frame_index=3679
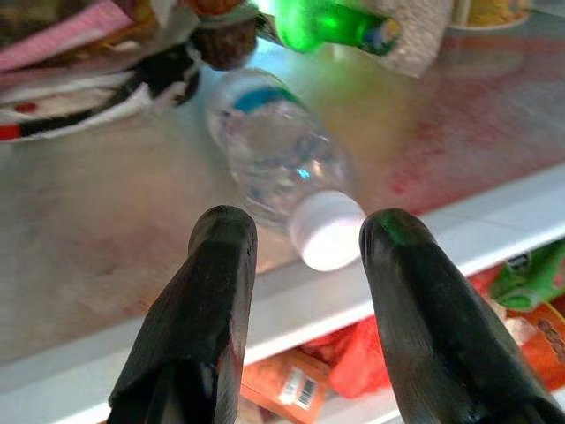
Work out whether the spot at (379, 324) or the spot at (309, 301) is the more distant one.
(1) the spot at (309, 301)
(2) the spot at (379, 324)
(1)
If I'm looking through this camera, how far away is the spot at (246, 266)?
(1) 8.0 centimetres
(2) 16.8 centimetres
(1)
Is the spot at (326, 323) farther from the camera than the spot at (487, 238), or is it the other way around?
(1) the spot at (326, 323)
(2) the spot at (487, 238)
(2)
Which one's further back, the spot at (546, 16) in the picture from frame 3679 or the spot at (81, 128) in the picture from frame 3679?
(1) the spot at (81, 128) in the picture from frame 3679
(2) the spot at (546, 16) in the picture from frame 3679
(2)
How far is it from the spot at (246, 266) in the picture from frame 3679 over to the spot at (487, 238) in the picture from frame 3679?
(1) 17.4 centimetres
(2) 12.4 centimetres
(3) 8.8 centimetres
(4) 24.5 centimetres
(2)
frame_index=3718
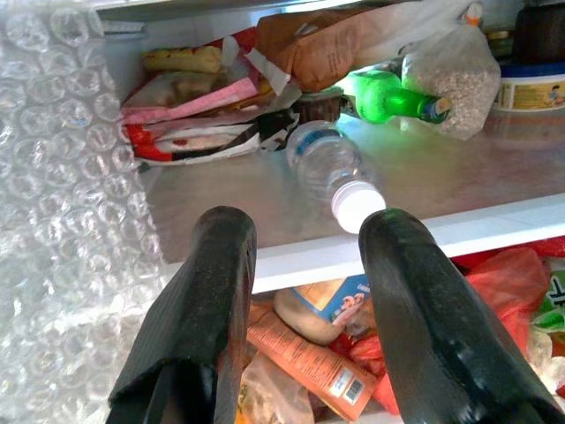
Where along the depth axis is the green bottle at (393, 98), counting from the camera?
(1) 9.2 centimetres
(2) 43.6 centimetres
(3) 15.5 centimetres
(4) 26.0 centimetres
(2)
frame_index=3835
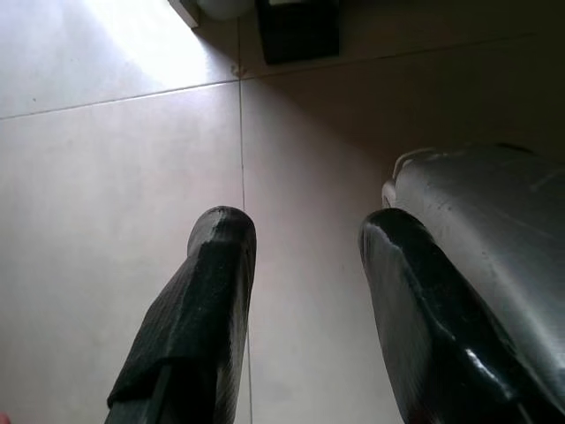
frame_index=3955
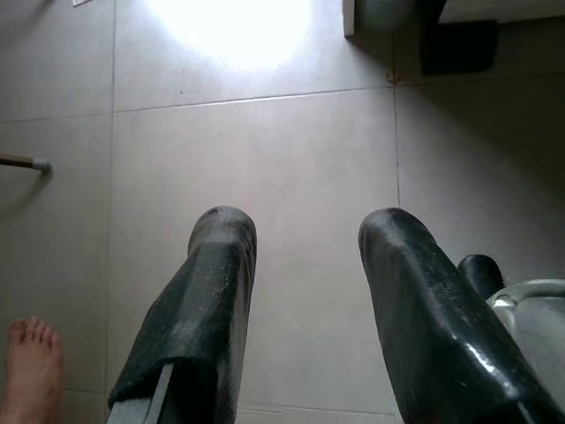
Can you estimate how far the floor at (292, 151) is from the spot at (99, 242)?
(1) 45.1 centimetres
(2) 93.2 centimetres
(1)
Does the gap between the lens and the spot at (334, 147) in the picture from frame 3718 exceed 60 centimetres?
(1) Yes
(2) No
(2)
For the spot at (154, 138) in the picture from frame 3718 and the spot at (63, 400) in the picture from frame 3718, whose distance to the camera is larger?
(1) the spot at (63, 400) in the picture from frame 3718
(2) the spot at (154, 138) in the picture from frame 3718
(2)
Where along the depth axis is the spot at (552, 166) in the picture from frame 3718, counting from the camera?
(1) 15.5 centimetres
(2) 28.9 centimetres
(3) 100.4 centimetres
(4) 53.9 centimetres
(2)
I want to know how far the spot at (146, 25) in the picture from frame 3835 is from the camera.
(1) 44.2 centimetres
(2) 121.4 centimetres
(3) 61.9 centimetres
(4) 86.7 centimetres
(3)
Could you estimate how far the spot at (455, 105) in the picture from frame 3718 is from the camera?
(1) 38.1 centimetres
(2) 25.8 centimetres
(1)
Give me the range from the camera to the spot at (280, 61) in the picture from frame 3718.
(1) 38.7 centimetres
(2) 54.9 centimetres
(1)
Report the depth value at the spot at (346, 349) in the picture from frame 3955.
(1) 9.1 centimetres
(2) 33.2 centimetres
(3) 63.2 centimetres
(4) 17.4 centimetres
(3)
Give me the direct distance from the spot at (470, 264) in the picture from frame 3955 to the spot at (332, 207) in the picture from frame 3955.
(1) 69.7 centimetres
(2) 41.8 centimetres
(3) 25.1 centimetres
(3)
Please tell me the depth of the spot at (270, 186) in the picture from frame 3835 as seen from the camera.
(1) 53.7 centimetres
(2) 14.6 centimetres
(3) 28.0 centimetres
(1)
